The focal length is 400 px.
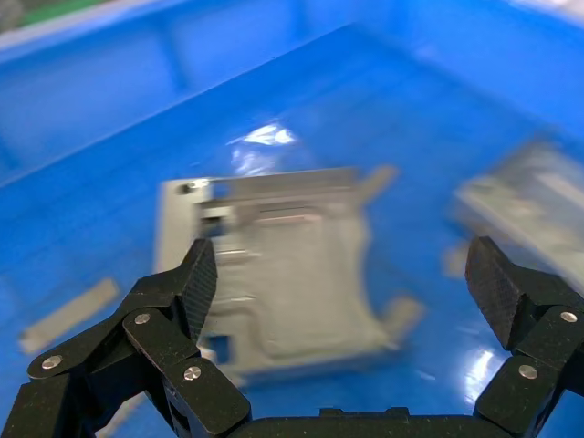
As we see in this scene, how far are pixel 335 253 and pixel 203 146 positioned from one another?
5.62 inches

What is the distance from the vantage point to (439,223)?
10.32 inches

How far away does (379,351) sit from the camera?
0.679 feet

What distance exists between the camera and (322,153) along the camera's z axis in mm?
306

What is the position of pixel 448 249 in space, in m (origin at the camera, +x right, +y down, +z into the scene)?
(0.100, 0.020, 0.248)

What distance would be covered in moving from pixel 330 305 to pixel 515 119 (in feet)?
0.762

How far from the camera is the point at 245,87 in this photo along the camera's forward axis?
35.6cm

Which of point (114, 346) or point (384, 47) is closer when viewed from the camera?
point (114, 346)

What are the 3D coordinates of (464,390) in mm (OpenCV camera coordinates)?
(87, 87, 195)

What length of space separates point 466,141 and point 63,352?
0.985 ft

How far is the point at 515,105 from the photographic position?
0.332 meters

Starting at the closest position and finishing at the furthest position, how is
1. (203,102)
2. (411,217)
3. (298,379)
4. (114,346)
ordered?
(114,346)
(298,379)
(411,217)
(203,102)

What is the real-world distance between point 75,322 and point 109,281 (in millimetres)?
29

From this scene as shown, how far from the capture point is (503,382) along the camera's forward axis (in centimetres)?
8.0

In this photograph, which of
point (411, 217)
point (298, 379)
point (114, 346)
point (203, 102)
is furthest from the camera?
point (203, 102)

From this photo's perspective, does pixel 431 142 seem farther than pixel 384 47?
No

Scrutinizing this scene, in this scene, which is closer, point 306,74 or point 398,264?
point 398,264

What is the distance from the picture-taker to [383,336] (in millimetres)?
212

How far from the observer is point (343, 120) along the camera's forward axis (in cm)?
32.7

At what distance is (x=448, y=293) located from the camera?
0.754 feet

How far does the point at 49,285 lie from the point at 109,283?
3.6 cm

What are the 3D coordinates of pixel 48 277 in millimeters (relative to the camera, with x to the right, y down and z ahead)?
(-149, 36, 250)

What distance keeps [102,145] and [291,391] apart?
238 mm
